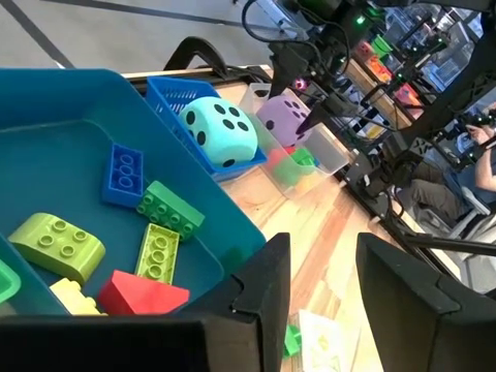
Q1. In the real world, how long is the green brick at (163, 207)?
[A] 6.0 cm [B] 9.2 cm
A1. [A]

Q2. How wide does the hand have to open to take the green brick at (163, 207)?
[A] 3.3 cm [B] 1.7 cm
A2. [A]

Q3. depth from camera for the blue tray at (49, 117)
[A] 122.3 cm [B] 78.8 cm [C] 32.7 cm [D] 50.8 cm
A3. [C]

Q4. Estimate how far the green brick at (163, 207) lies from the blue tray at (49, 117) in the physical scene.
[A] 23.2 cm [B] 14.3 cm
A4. [B]

